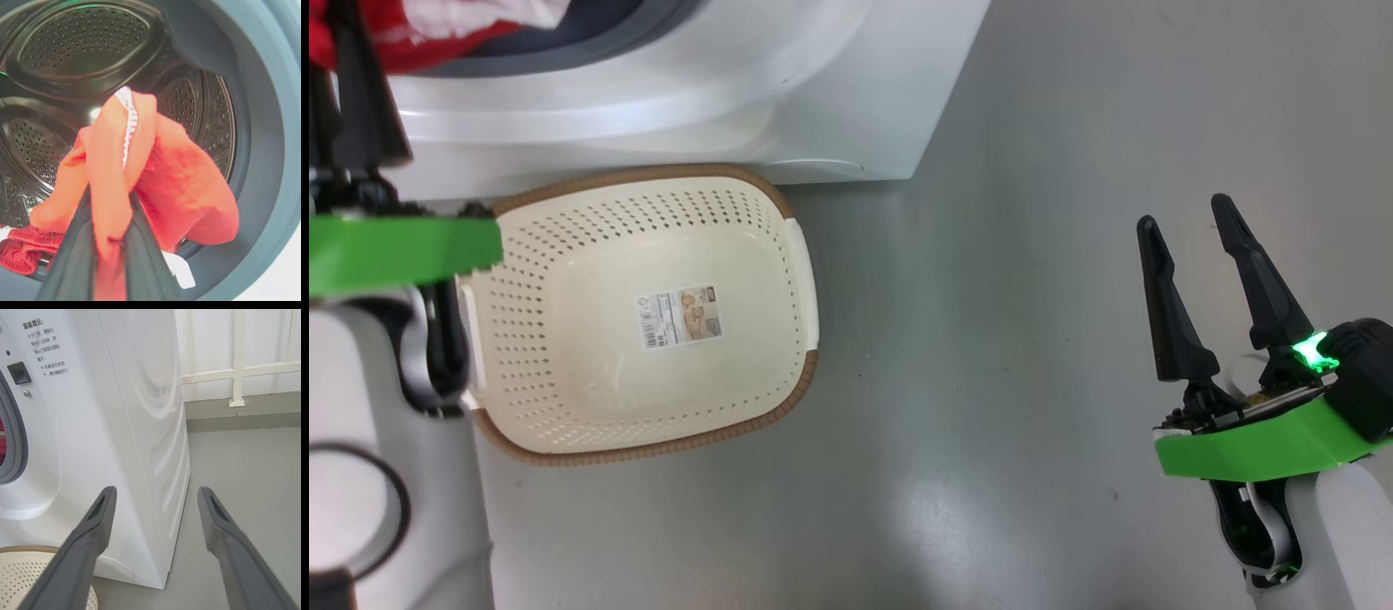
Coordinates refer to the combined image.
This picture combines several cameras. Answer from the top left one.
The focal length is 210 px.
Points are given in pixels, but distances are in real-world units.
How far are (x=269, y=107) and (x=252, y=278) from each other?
0.133 m

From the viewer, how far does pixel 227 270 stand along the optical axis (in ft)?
0.616

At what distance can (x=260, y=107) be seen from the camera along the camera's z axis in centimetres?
14.5

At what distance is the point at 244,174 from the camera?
0.613 feet

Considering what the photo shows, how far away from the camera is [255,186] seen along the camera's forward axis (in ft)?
0.566

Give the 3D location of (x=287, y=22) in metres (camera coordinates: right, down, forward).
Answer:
(0.069, -0.065, 0.114)

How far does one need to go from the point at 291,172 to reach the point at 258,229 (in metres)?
0.050

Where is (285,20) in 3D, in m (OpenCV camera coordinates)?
(0.067, -0.066, 0.113)

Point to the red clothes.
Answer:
[184, 187]

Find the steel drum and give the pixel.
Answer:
[75, 54]

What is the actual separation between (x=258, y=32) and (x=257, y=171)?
98 mm

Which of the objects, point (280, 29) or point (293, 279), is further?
point (293, 279)

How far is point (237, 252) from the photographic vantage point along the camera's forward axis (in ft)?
0.608

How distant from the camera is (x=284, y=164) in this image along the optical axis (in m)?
0.146

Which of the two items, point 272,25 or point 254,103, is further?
point 254,103

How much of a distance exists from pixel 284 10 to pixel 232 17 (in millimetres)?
27

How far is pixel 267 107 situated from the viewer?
0.140m

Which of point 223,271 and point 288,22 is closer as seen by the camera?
point 288,22

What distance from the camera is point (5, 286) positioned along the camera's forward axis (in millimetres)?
180
